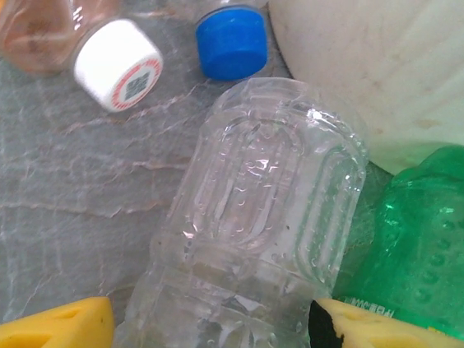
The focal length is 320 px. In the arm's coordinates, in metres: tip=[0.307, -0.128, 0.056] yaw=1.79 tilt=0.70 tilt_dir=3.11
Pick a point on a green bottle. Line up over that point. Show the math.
Green bottle: pixel (417, 255)
Going straight down, the gripper lands at: (200, 310)
Gap right in the picture ≈ 0.068 m
Gap up in the picture ≈ 0.018 m
Picture right, in the arm's axes = (cos(yaw), sin(yaw)) = (cos(1.79), sin(1.79)) = (-0.217, 0.976)
Picture up, in the arm's axes = (-sin(yaw), cos(yaw)) = (-0.976, -0.217)
Move = gap right × picture right + gap up × picture up = 0.068 × (-0.217, 0.976) + 0.018 × (-0.976, -0.217) = (-0.032, 0.062) m
Goal = tip + move = (0.307, -0.128) + (-0.032, 0.062) = (0.275, -0.066) m
Distance to move = √((-0.032)² + 0.062²) = 0.070 m
Lined up already (within 0.02 m)? 0.070 ≥ 0.02, so no
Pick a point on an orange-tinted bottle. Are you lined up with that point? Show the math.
Orange-tinted bottle: pixel (39, 25)
Going straight down, the gripper lands at: (200, 310)
Gap right in the picture ≈ -0.059 m
Gap up in the picture ≈ 0.095 m
Picture right, in the arm's axes = (cos(yaw), sin(yaw)) = (cos(1.79), sin(1.79)) = (-0.217, 0.976)
Picture up, in the arm's axes = (-sin(yaw), cos(yaw)) = (-0.976, -0.217)
Move = gap right × picture right + gap up × picture up = -0.059 × (-0.217, 0.976) + 0.095 × (-0.976, -0.217) = (-0.080, -0.078) m
Goal = tip + move = (0.307, -0.128) + (-0.080, -0.078) = (0.227, -0.206) m
Distance to move = √((-0.080)² + (-0.078)²) = 0.112 m
Lined up (within 0.02 m)? 0.112 ≥ 0.02, so no
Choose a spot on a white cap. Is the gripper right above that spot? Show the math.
White cap: pixel (118, 64)
Going straight down, the gripper lands at: (200, 310)
Gap right in the picture ≈ -0.032 m
Gap up in the picture ≈ 0.083 m
Picture right, in the arm's axes = (cos(yaw), sin(yaw)) = (cos(1.79), sin(1.79)) = (-0.217, 0.976)
Picture up, in the arm's axes = (-sin(yaw), cos(yaw)) = (-0.976, -0.217)
Move = gap right × picture right + gap up × picture up = -0.032 × (-0.217, 0.976) + 0.083 × (-0.976, -0.217) = (-0.074, -0.049) m
Goal = tip + move = (0.307, -0.128) + (-0.074, -0.049) = (0.233, -0.177) m
Distance to move = √((-0.074)² + (-0.049)²) = 0.089 m
Lined up (within 0.02 m)? 0.089 ≥ 0.02, so no
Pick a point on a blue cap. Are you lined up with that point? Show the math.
Blue cap: pixel (232, 43)
Going straight down, the gripper lands at: (200, 310)
Gap right in the picture ≈ 0.012 m
Gap up in the picture ≈ 0.103 m
Picture right, in the arm's axes = (cos(yaw), sin(yaw)) = (cos(1.79), sin(1.79)) = (-0.217, 0.976)
Picture up, in the arm's axes = (-sin(yaw), cos(yaw)) = (-0.976, -0.217)
Move = gap right × picture right + gap up × picture up = 0.012 × (-0.217, 0.976) + 0.103 × (-0.976, -0.217) = (-0.103, -0.011) m
Goal = tip + move = (0.307, -0.128) + (-0.103, -0.011) = (0.204, -0.139) m
Distance to move = √((-0.103)² + (-0.011)²) = 0.104 m
Lined up (within 0.02 m)? 0.104 ≥ 0.02, so no
